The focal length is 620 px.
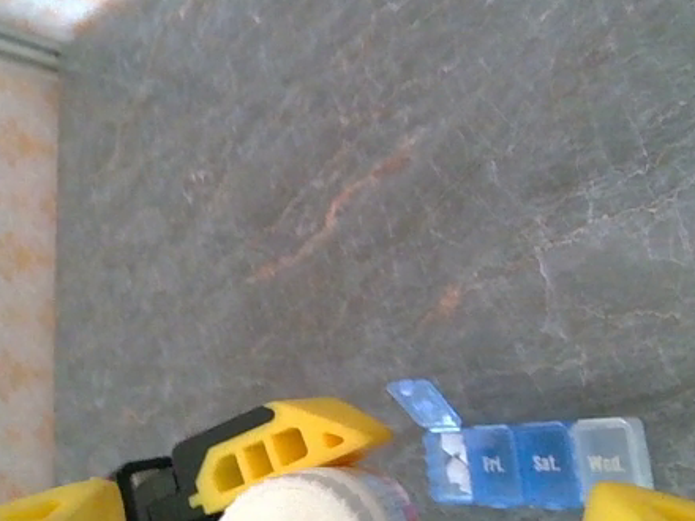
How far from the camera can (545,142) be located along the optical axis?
331 mm

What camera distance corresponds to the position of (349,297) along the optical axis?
1.365ft

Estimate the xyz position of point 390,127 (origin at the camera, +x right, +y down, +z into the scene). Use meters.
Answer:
(0.028, -0.087, 0.404)

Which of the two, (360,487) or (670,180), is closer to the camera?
(360,487)

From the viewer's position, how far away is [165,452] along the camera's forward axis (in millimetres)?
549

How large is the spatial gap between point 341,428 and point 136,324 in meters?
0.455

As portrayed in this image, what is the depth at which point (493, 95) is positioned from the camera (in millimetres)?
355

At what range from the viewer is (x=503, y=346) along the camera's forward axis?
338 millimetres

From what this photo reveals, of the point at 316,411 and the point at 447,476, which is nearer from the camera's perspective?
the point at 316,411

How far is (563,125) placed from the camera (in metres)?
0.325

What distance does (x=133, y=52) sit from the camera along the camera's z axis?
641mm

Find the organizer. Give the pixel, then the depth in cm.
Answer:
(536, 461), 29.6 cm

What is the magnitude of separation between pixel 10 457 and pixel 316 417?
67.8cm

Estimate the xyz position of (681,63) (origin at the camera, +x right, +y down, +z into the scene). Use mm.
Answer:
(156, -92, 288)

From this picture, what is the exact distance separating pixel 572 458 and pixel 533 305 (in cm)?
8.2

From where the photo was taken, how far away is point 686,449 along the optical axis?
273 mm

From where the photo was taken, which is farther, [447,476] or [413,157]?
[413,157]

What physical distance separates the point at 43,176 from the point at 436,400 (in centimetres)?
66.7
